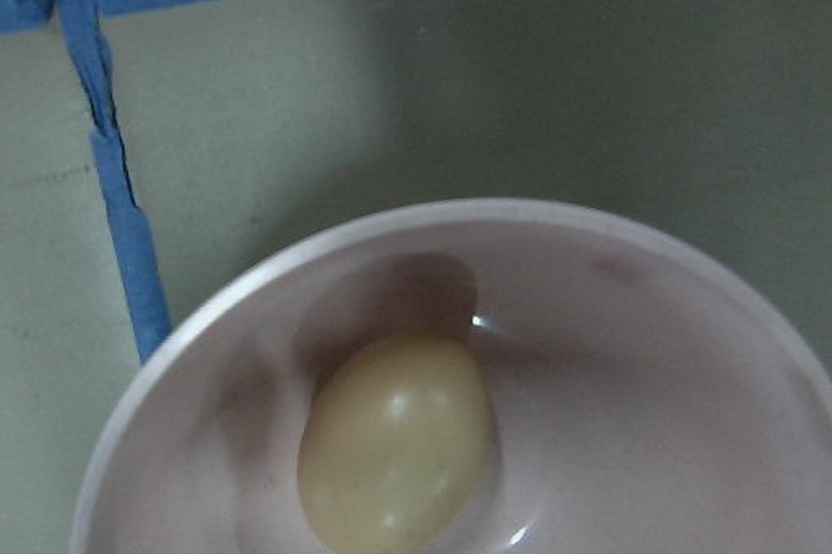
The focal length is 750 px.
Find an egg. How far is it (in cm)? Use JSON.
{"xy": [397, 436], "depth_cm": 16.5}
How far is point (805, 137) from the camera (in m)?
0.19
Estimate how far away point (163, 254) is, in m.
0.19
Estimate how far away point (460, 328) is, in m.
0.19
